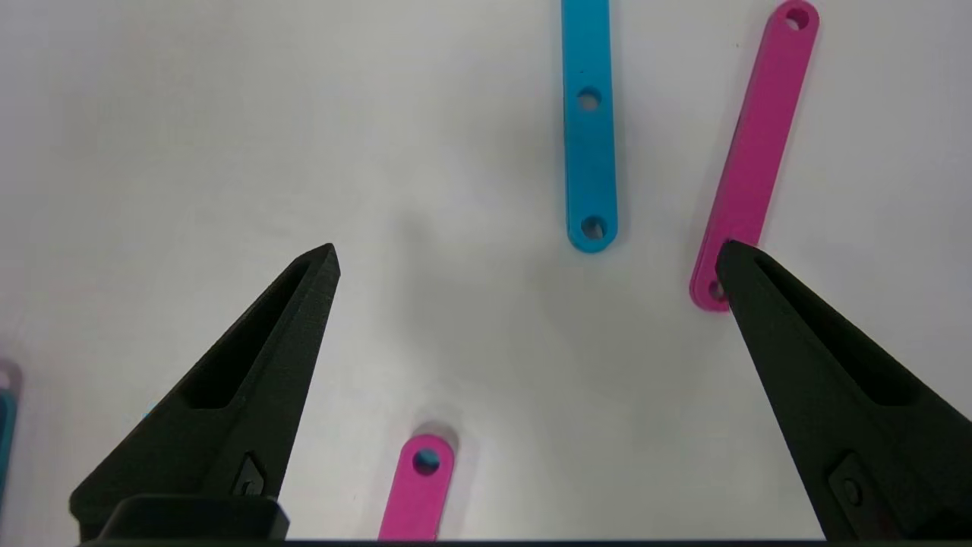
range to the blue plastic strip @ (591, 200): 18.5 centimetres.
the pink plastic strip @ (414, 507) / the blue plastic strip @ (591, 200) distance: 12.7 centimetres.
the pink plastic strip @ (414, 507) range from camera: 17.2 centimetres.
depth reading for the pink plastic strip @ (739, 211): 18.4 centimetres.
